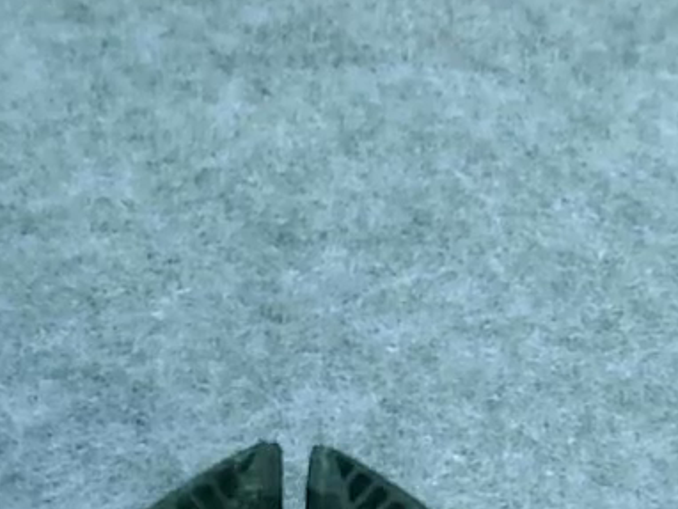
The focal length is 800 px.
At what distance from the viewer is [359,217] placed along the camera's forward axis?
0.589 ft

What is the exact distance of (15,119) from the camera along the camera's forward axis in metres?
0.173

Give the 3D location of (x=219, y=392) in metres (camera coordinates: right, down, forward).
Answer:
(-0.025, 0.029, 0.168)

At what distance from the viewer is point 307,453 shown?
168 millimetres

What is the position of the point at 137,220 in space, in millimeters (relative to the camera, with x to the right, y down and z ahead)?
(-43, -7, 172)

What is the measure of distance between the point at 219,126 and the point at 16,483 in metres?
0.086

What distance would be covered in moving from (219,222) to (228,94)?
0.096 feet

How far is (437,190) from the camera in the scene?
18.4cm

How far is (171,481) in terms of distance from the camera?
16.3 centimetres

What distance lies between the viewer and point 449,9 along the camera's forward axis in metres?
0.193

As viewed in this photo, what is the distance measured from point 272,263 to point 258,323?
0.014m

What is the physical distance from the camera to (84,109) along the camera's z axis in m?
0.175

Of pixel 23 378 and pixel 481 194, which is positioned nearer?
pixel 23 378

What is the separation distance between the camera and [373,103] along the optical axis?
0.186 meters

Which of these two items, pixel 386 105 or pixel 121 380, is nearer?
pixel 121 380

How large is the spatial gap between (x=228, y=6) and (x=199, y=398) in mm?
88

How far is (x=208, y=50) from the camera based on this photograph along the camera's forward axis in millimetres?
183

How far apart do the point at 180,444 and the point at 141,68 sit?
3.24 inches

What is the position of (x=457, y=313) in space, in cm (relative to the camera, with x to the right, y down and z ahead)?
(2.6, 1.3, 17.8)

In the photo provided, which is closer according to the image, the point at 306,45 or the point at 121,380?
the point at 121,380

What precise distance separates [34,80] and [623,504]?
0.159 metres
